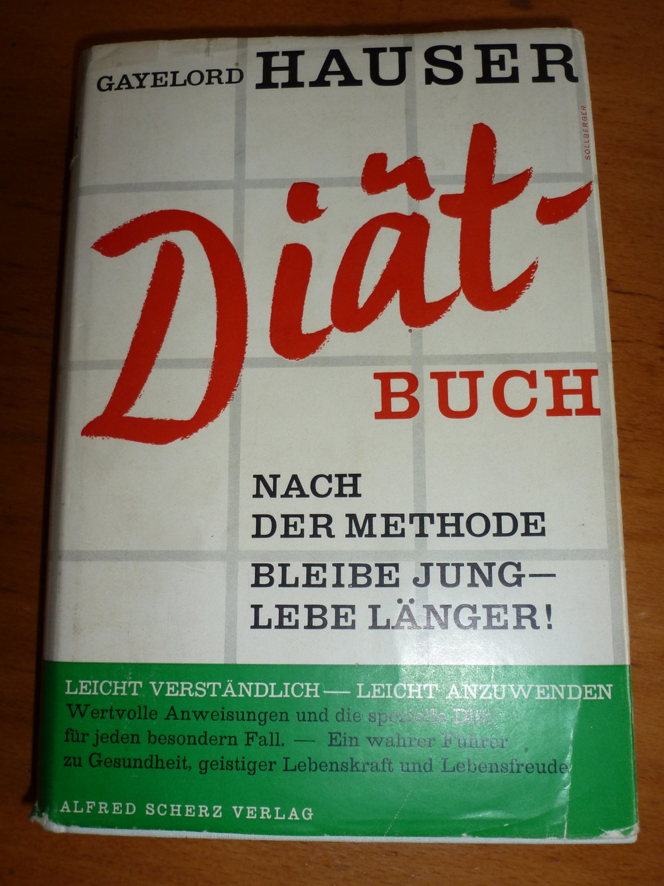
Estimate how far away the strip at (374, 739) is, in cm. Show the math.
Opposite edges: (41, 750), (633, 754)
Physical size ≈ 14.2 cm
Apparent size = sqrt((633 - 41)^2 + (754 - 750)^2) = 592 px
Focal length ≈ 840 px
Distance from the camera = focal length * physical size / apparent size = 840 * 14.2 / 592 = 20.1 cm
